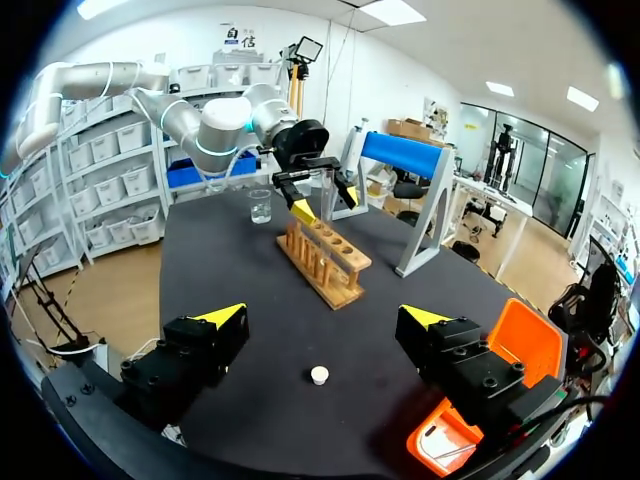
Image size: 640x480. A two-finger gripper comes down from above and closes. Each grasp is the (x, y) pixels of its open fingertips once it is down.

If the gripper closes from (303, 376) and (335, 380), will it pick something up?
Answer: Yes

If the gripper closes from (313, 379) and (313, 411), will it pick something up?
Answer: No

